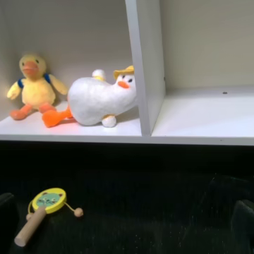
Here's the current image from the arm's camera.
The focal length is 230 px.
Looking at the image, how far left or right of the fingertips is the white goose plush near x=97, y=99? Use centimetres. Left by 5.1 cm
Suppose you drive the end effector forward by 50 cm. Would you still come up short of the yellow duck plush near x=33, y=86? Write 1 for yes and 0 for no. 0
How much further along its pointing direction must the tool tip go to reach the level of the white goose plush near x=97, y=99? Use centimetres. 25.4 cm
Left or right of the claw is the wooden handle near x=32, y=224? Left
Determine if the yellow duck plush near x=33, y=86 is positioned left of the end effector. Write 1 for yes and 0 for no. 1
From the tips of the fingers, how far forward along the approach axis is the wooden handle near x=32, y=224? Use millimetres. 132 mm
